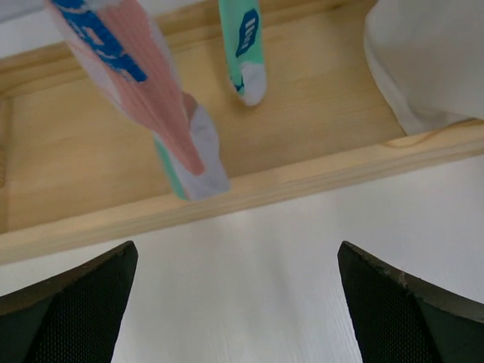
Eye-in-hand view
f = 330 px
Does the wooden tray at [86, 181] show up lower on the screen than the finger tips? No.
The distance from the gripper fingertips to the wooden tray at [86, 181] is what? 0.289 m.
